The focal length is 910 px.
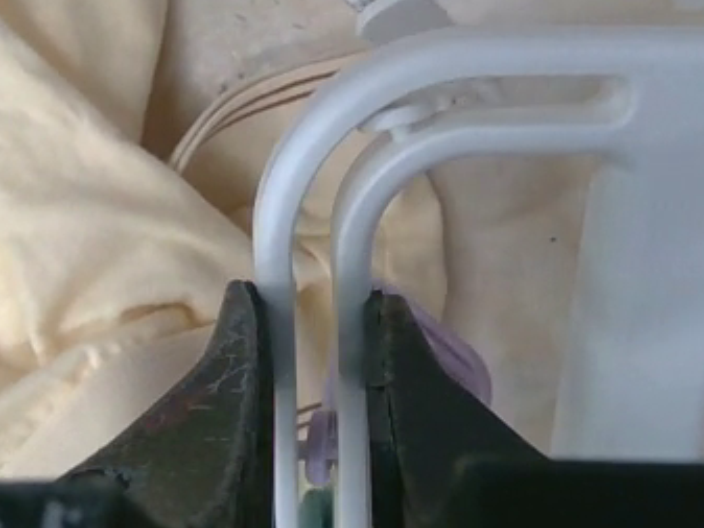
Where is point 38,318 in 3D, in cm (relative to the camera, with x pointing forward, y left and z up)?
(21.9, 7.5, -1.3)

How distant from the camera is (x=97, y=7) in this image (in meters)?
0.227

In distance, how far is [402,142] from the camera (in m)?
0.130

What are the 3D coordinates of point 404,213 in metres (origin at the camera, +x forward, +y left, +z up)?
(0.242, -0.014, 0.014)

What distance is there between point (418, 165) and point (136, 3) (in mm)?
130

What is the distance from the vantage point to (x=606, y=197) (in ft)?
0.468

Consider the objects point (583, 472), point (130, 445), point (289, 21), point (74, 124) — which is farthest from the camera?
point (289, 21)

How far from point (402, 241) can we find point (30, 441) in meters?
0.104

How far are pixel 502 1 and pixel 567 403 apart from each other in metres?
0.114

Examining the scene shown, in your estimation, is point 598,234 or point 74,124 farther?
point 74,124

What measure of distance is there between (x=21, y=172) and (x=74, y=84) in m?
0.027

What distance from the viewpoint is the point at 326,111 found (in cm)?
12.6

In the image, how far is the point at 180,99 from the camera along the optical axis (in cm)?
25.0

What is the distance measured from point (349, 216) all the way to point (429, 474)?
0.063 metres

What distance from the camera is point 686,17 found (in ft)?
0.730

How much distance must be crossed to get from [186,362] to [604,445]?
0.344 feet

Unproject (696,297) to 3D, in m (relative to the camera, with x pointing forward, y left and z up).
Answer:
(0.149, -0.057, -0.005)

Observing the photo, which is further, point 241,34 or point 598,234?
point 241,34

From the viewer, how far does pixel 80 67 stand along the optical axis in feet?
0.742

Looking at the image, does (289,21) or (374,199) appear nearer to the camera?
(374,199)

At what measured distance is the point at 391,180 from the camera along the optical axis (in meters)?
0.132

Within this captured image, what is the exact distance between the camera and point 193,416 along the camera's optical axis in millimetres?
94

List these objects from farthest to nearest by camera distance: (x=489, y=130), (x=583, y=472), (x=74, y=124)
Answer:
(x=74, y=124), (x=489, y=130), (x=583, y=472)
